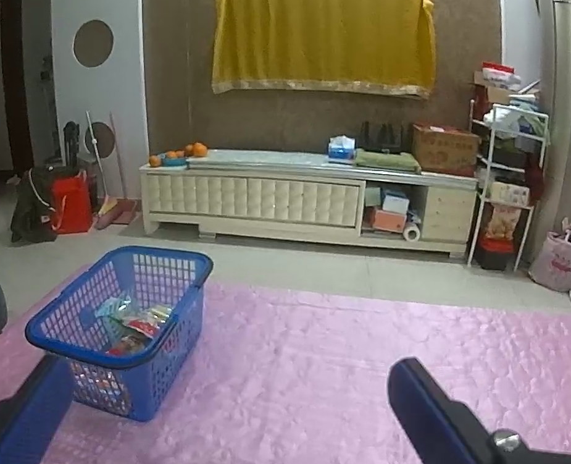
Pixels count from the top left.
Q: In this image, which is closer: point column 206, row 107 or point column 271, row 343?
A: Looks like point column 271, row 343.
Q: Depth reading at point column 418, row 193?
A: About 1.77m.
Q: What's the range from the camera to point column 215, row 165?
A: It's roughly 1.77m from the lens.
Q: how far apart point column 215, row 165 and point column 420, row 10
A: It comes to 1.34m.
Q: Give me the depth of point column 481, row 291.
A: Estimated at 1.53m.
Q: I'd like the distance from the camera to point column 283, row 73.
A: The depth is 1.83m.
